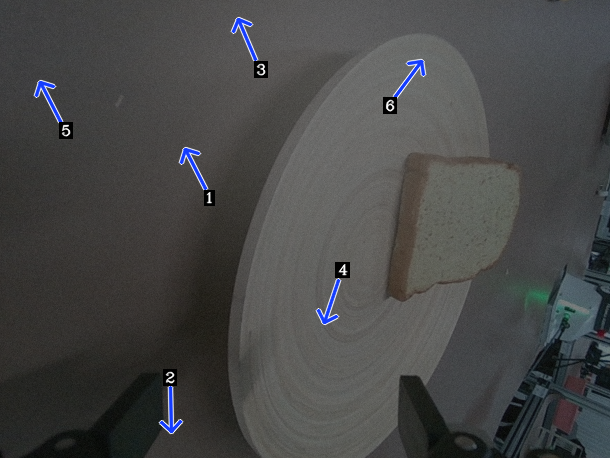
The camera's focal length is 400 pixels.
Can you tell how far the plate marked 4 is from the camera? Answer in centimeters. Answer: 26.4 centimeters
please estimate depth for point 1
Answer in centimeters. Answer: 17.7 centimeters
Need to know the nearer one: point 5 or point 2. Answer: point 5
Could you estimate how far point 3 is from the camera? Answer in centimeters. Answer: 18.2 centimeters
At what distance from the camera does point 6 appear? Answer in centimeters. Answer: 24.2 centimeters
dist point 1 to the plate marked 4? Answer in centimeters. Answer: 14.5 centimeters
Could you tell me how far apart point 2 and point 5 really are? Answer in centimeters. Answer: 17.3 centimeters
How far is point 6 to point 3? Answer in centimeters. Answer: 11.7 centimeters
